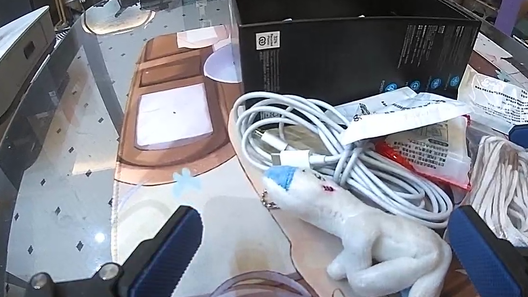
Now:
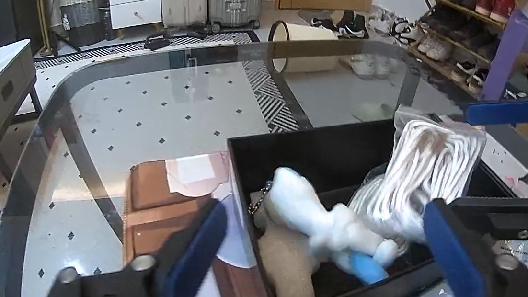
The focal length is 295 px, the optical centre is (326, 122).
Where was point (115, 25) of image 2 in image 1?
out of view
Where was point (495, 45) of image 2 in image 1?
out of view
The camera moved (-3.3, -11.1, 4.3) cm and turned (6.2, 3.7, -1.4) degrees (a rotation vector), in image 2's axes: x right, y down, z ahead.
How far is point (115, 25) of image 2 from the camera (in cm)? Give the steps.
Same point in image 1: out of view, so can't triangulate
Estimated depth ≈ 141.1 cm
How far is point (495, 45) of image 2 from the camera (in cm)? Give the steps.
Same point in image 1: out of view, so can't triangulate
Estimated depth ≈ 139.5 cm
